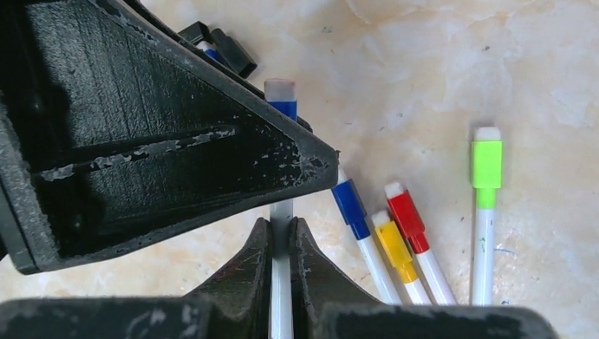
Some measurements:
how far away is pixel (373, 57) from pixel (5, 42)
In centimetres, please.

About 18 cm

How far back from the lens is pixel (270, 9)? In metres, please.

About 0.23 m

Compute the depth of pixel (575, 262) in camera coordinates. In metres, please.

About 0.19 m

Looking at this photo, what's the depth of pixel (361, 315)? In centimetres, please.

About 3 cm

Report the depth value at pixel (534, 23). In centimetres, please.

About 19 cm

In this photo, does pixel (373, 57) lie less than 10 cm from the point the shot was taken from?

No

